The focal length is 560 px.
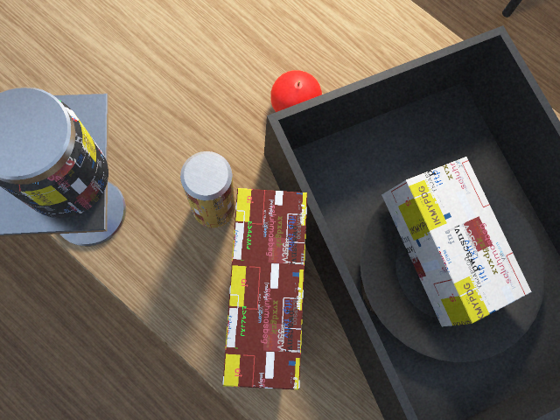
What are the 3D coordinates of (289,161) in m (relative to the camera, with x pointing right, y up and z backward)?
(0.010, 0.052, -0.596)

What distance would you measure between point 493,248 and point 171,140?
41.2 centimetres

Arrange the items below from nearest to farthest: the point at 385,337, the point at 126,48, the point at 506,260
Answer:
1. the point at 506,260
2. the point at 385,337
3. the point at 126,48

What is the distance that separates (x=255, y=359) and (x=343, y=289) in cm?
16.1

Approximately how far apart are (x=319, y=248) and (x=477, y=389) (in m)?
0.257

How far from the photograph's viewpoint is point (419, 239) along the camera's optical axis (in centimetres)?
62.8

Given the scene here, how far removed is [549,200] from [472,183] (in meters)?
0.122

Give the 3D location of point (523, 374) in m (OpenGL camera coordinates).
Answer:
(0.290, -0.196, -0.669)

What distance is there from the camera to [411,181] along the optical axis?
615mm

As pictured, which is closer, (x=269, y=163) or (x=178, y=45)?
(x=269, y=163)

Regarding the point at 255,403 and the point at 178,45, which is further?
the point at 178,45

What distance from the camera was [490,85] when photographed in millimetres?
706

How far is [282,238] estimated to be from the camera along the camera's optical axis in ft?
1.570

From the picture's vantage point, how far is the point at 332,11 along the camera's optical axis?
2.570 feet

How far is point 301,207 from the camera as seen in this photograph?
0.486m

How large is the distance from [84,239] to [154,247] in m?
0.083

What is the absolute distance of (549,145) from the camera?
0.643 m

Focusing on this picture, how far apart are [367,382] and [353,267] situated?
0.137 m

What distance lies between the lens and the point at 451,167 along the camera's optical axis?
634mm

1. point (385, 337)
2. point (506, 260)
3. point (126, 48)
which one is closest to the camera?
point (506, 260)

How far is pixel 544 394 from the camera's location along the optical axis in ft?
2.004

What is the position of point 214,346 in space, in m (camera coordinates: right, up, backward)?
(-0.077, -0.161, -0.660)
